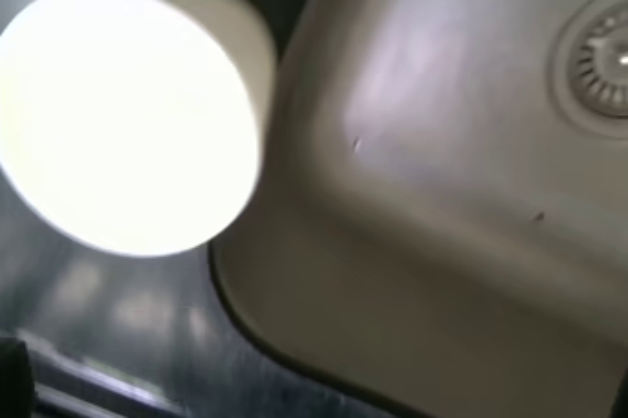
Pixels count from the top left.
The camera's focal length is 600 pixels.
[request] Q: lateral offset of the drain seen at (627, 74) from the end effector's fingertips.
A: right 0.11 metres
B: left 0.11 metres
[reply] A
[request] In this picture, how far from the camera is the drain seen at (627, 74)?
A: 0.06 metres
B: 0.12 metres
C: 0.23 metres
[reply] C
